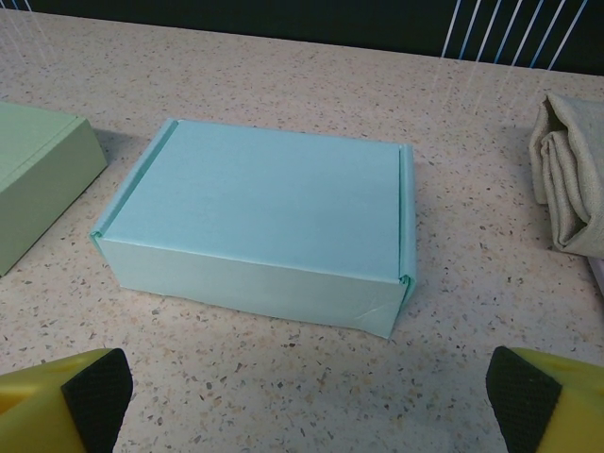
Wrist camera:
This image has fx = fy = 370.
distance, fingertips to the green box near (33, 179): 209 mm
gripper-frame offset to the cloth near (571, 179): 149 mm right; 7 mm up; 130 mm forward
